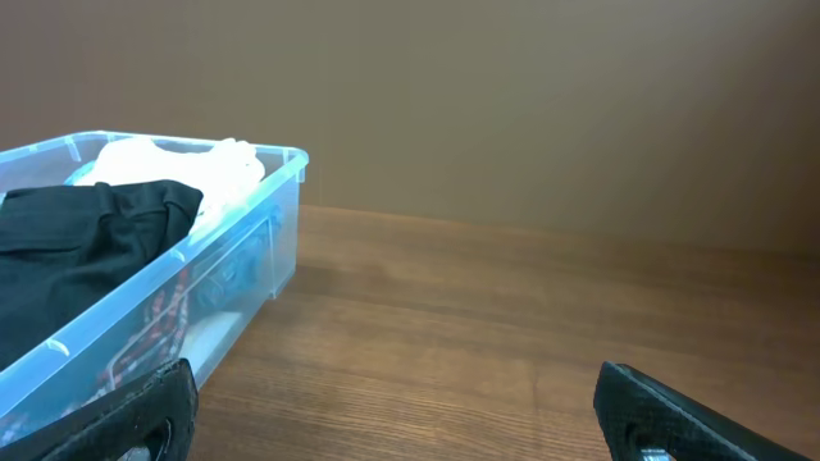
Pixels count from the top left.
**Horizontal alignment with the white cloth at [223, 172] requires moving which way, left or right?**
left

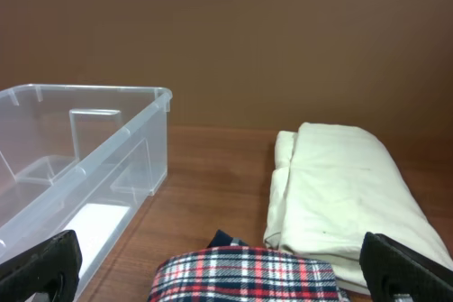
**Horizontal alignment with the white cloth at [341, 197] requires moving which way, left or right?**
right

